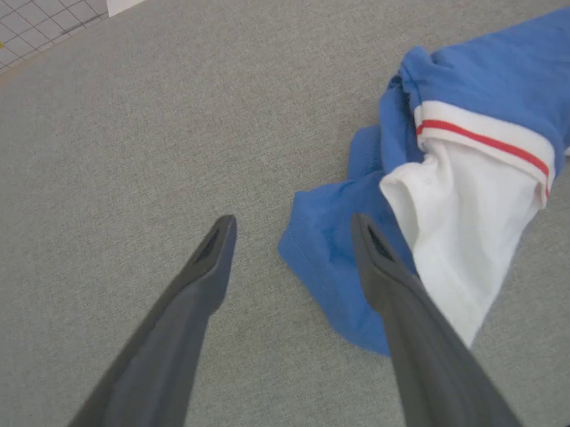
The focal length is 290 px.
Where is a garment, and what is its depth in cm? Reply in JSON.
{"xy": [522, 96], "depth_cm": 15.2}
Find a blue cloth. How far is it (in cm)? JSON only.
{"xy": [542, 75], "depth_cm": 15.7}
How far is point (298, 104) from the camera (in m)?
0.22
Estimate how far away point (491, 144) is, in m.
0.14
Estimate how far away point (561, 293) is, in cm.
16.9
